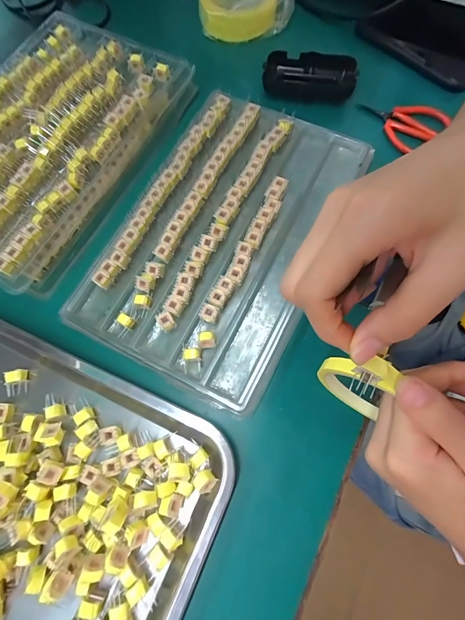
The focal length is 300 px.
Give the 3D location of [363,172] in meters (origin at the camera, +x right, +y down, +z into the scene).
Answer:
(0.143, -0.151, 0.330)

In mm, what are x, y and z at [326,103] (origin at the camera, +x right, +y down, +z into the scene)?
(117, -257, 374)

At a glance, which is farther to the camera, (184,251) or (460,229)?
(184,251)

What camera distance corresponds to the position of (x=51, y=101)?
337mm

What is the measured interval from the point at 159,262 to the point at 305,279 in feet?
0.64

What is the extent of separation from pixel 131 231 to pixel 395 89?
15.89 inches

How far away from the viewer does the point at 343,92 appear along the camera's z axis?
362mm

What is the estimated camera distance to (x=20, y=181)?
1.002 ft

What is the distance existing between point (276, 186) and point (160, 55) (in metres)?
0.22

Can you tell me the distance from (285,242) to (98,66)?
0.30m

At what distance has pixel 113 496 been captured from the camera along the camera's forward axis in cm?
24.4

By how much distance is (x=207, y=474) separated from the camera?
245mm

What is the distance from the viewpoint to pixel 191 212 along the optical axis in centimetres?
31.4

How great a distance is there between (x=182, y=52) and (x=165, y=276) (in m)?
0.48

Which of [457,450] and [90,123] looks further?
[90,123]

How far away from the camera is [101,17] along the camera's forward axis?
0.45 meters

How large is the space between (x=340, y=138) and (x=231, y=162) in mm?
127

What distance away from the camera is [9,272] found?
0.930 ft

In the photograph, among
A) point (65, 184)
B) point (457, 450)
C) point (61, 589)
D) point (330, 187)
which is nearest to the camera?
point (457, 450)

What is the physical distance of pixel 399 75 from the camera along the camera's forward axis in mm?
393

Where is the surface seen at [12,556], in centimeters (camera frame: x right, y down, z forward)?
(-17.3, 19.4, 23.9)

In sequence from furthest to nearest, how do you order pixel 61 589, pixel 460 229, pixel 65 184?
1. pixel 65 184
2. pixel 61 589
3. pixel 460 229

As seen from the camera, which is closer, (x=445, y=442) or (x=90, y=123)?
(x=445, y=442)
